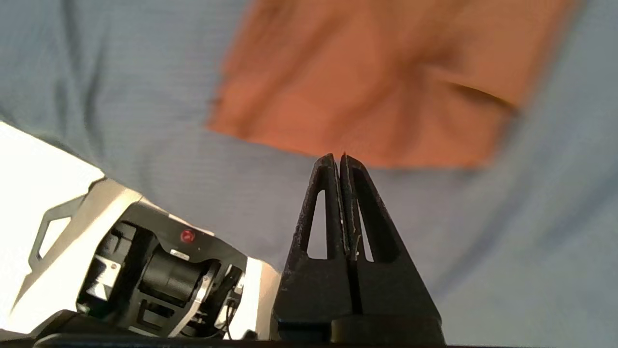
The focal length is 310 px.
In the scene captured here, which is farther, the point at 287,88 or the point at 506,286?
the point at 506,286

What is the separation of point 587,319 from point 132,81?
497 millimetres

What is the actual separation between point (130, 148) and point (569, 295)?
1.488 ft

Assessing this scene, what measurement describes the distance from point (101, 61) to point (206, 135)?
0.109m

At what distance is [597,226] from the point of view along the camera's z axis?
0.292 meters

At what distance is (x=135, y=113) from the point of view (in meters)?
0.281

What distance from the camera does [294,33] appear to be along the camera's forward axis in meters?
0.215

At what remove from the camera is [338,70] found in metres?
0.230

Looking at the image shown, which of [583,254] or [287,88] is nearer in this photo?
[287,88]

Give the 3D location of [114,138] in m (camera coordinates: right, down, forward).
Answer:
(-0.187, -0.034, 0.290)

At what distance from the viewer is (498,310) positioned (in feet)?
1.007

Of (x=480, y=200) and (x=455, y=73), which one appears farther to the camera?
(x=480, y=200)

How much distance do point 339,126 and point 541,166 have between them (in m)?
0.199

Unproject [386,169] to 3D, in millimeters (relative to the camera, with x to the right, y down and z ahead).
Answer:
(69, -4, 284)

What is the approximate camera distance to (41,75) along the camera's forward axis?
0.272 metres

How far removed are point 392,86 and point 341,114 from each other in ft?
0.150

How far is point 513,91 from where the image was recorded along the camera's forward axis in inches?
8.91

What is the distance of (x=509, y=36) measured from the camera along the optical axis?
222 millimetres

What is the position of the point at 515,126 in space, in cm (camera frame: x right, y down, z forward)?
(18.8, -4.4, 28.1)

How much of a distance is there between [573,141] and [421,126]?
0.167m

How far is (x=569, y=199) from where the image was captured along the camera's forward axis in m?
0.289
